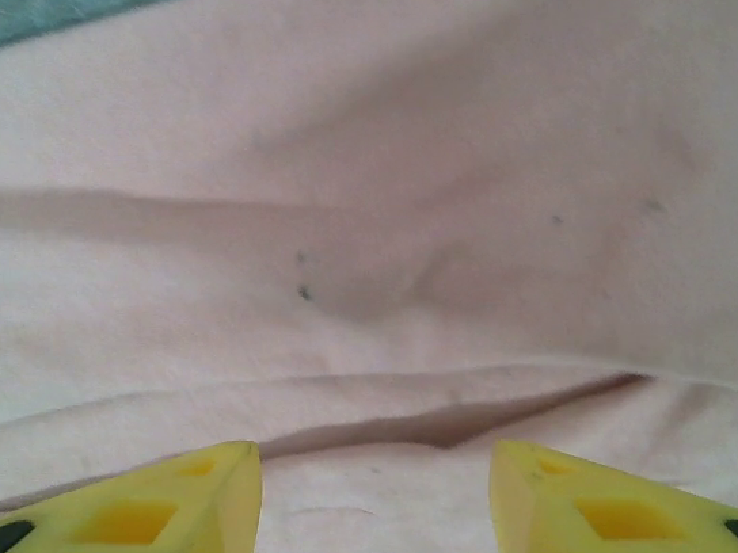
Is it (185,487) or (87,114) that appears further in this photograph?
(87,114)

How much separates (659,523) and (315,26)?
0.117m

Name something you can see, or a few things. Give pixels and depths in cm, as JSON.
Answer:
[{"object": "shirt", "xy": [381, 216], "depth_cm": 13.0}]

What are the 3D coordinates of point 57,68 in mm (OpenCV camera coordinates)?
(-79, -53, 134)

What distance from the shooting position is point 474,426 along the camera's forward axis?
0.138m

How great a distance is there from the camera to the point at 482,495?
0.142 metres

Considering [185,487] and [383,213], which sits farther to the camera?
[383,213]

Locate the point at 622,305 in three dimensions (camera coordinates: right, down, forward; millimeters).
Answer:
(61, 7, 126)

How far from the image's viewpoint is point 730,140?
0.378 feet

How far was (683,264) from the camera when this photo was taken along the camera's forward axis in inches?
4.81

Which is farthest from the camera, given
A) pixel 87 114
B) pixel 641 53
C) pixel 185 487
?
pixel 87 114

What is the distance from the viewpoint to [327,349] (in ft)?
0.458

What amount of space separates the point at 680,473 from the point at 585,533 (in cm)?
9.1

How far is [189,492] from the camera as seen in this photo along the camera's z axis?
7.2 cm

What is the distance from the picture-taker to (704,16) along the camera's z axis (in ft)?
0.363

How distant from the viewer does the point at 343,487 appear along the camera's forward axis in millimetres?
148

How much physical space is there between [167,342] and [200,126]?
0.059 m
